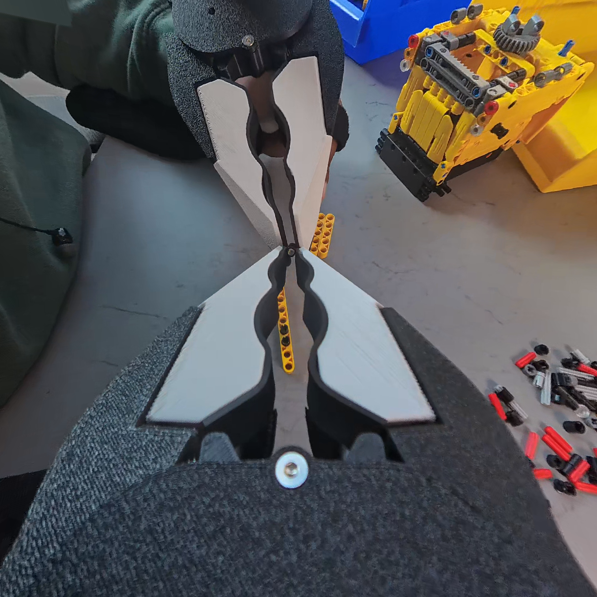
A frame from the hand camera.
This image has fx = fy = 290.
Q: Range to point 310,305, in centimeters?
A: Looks like 10.6 cm.
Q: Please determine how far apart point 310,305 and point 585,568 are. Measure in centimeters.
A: It comes to 22.3 cm.
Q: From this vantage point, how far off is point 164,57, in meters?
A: Looks like 0.226 m.
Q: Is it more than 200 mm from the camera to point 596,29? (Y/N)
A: Y.
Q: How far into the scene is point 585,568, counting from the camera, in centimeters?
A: Estimated at 17.5 cm.
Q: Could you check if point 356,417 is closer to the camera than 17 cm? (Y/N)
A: Y.
